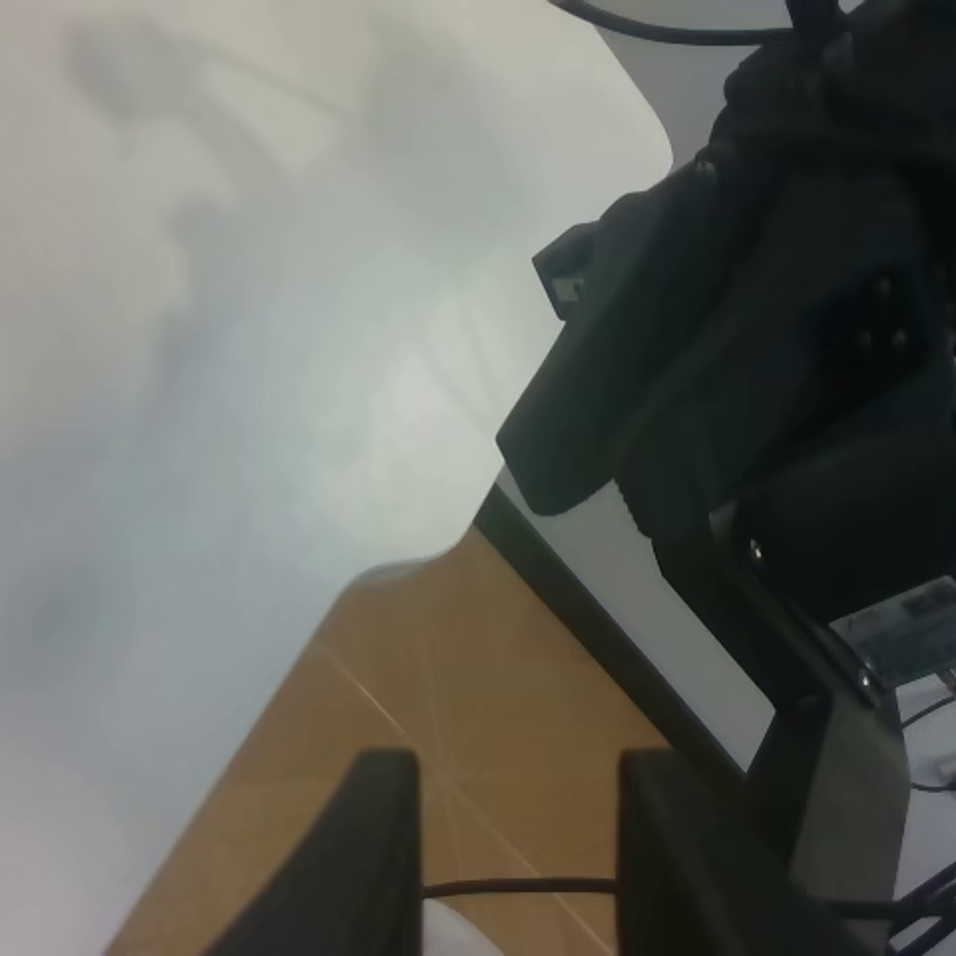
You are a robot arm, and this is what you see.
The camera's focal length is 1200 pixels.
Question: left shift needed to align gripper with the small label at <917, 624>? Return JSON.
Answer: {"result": false}

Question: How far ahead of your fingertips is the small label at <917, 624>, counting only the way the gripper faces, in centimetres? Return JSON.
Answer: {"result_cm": 28.4}

